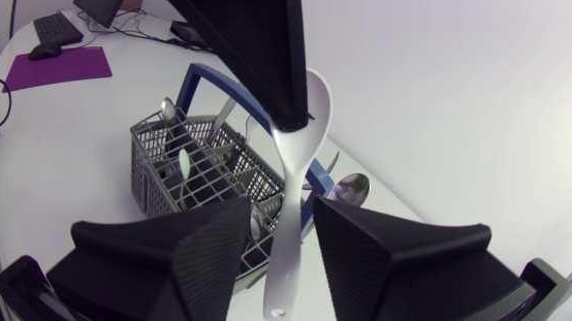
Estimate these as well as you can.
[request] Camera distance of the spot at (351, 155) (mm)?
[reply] ~767 mm
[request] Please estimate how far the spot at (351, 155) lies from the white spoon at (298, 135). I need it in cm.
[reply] ~69.7 cm
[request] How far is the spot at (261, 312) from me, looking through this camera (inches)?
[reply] ~10.5 in
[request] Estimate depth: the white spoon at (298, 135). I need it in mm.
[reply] ~103 mm
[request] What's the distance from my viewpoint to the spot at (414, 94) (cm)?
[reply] ~59.9 cm
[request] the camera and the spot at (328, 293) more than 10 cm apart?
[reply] yes
